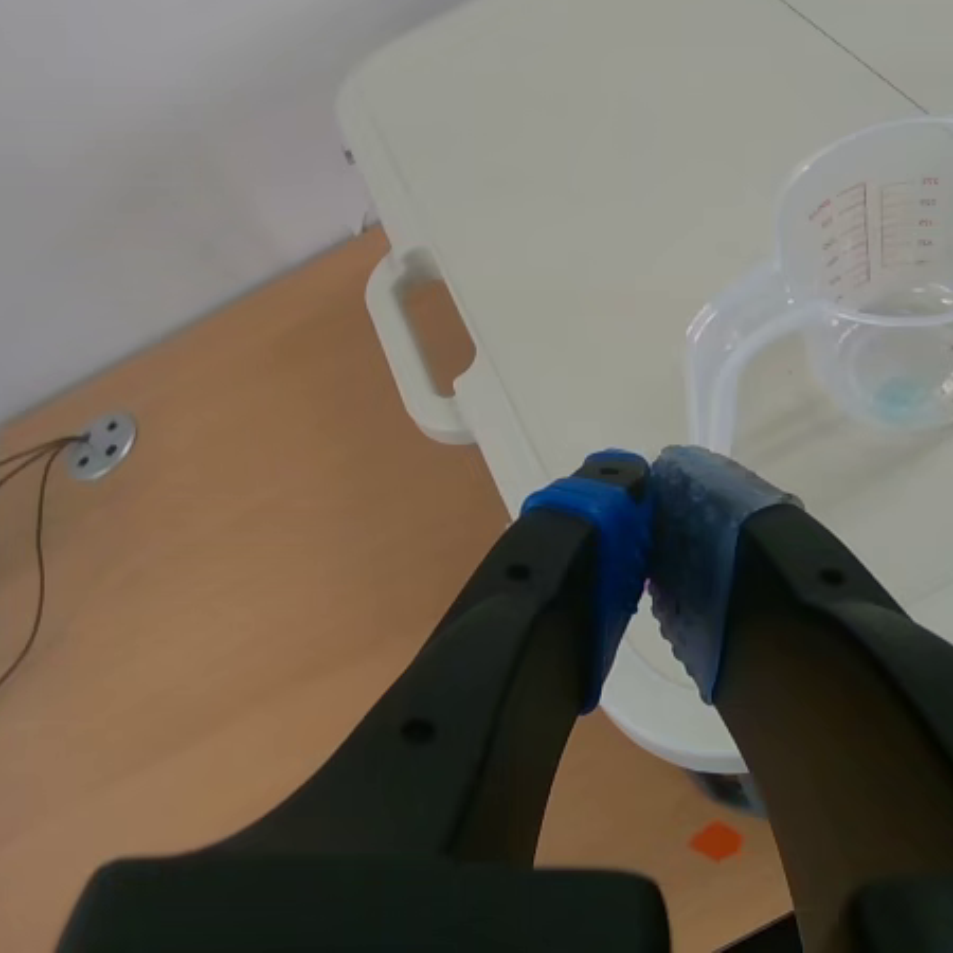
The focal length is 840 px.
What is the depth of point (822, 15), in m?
0.473
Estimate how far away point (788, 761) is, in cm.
9.0
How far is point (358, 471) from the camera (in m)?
0.672
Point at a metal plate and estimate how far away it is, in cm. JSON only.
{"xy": [94, 456], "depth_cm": 76.9}
